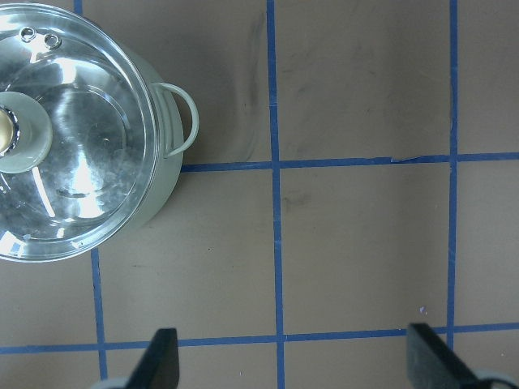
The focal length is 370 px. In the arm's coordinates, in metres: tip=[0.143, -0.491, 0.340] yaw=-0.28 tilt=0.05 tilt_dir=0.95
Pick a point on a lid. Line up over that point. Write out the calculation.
Lid: at (78, 137)
Spot straight below the gripper: (267, 227)
Offset right in the picture ≈ -0.191 m
Offset up in the picture ≈ 0.110 m
Picture right, in the arm's axes = (cos(yaw), sin(yaw)) = (cos(-0.28), sin(-0.28)) = (0.961, -0.276)
Picture up, in the arm's axes = (-sin(yaw), cos(yaw)) = (0.276, 0.961)
Move = offset right × picture right + offset up × picture up = -0.191 × (0.961, -0.276) + 0.110 × (0.276, 0.961) = (-0.153, 0.158) m
New position = tip + move = (0.143, -0.491) + (-0.153, 0.158) = (-0.010, -0.333) m
Length of the move = √((-0.153)² + 0.158²) = 0.220 m
Already lined up (within 0.02 m)? 0.220 ≥ 0.02, so no
